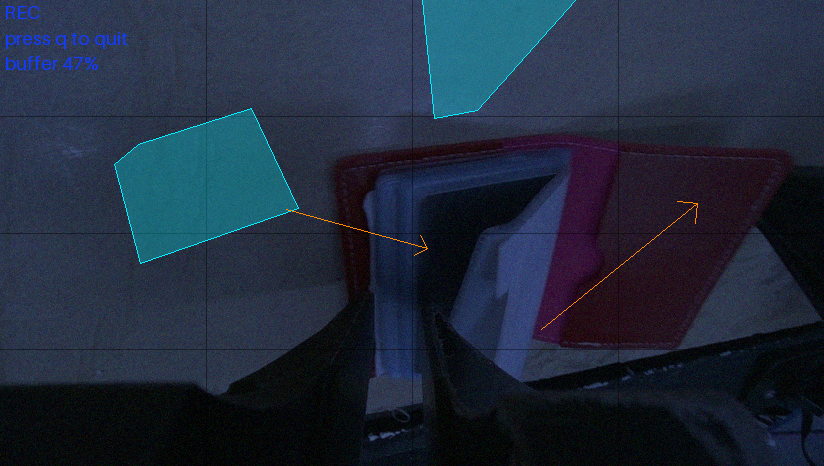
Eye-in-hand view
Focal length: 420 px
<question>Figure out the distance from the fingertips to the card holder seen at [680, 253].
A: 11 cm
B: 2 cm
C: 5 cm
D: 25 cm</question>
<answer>A</answer>
